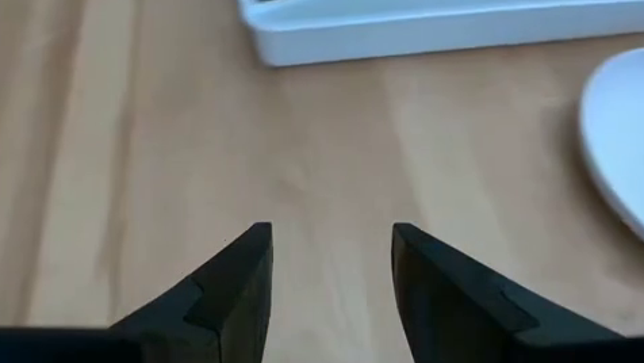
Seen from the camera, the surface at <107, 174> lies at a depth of 275 mm.
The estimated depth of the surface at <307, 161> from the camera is 294 mm.
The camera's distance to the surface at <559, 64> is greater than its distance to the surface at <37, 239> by 111 mm.
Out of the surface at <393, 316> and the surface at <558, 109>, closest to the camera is the surface at <393, 316>.
